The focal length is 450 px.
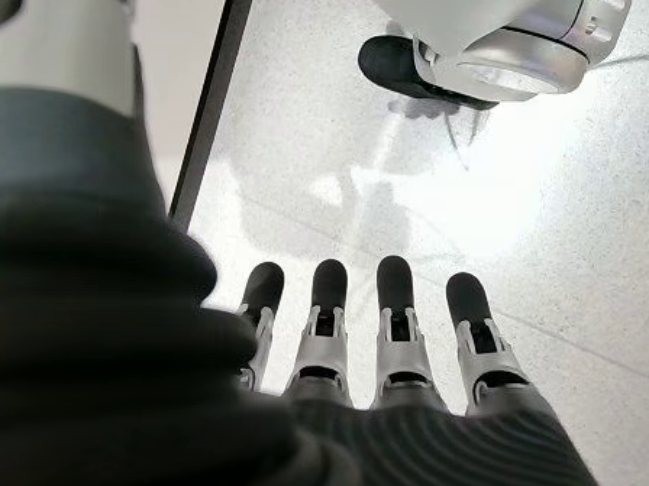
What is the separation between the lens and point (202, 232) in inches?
27.87

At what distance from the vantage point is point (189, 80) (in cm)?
54.5

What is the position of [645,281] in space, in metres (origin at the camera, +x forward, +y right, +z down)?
(0.571, 0.401, 0.046)

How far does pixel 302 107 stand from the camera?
62.2cm

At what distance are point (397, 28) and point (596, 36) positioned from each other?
323 mm

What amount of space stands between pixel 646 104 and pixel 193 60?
1.782ft

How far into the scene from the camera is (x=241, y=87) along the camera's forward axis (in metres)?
0.64

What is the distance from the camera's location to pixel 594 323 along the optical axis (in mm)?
598

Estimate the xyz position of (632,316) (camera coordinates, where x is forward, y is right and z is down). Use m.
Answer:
(0.585, 0.391, 0.090)

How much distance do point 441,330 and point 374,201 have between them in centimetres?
20.1

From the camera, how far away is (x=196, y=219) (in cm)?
70.2

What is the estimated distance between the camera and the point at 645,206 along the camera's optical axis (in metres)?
0.55

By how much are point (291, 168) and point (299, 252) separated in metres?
0.12

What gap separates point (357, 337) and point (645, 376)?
0.37 m

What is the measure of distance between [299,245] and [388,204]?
0.15 m

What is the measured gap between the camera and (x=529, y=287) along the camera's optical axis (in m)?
0.61

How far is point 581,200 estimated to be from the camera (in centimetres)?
56.3

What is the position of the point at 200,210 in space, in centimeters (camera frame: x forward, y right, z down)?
(69.7, -18.6, -5.1)
